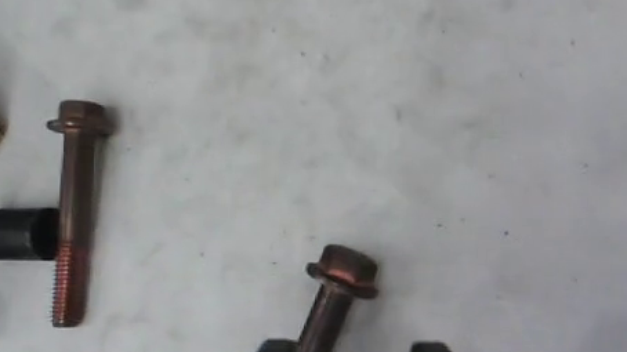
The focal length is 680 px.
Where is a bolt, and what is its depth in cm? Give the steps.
Location: (83, 123)
Edges: (79, 101), (79, 323)
Apparent span = 323 - 101 = 222 px
True span ≈ 7.2 cm
Distance from the camera = focal length · true span / apparent span = 680 · 7.2 / 222 = 22.1 cm
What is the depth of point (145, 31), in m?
0.235
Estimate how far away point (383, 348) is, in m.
0.185
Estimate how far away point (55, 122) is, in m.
0.222
